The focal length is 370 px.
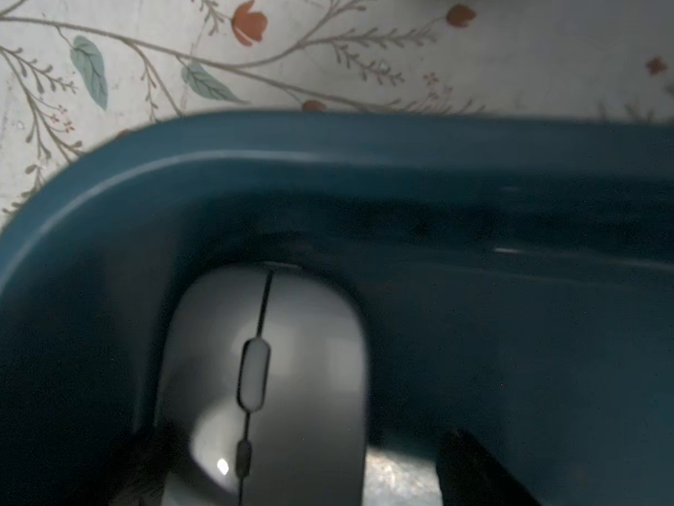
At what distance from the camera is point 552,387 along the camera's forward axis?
104 millimetres

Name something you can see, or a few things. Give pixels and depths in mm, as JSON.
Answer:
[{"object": "silver mouse", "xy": [262, 401], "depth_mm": 88}]

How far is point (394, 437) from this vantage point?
4.33 inches

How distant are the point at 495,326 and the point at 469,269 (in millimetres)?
16

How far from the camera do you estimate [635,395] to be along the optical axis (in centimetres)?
10.2

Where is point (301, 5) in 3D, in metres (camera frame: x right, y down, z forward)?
(-0.010, -0.065, 0.102)

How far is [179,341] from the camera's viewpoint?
91 mm

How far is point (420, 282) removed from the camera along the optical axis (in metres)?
0.104

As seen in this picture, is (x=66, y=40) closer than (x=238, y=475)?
No

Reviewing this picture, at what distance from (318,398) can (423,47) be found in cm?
8.8

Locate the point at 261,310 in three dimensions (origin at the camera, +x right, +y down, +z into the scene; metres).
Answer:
(-0.019, 0.013, 0.090)

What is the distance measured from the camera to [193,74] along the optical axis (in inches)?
4.25

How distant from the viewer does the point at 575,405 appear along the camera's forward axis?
0.104m

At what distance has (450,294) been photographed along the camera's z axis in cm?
10.3

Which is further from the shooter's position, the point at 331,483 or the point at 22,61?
the point at 22,61

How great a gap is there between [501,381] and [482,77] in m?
0.075

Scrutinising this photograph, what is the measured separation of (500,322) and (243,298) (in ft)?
0.221
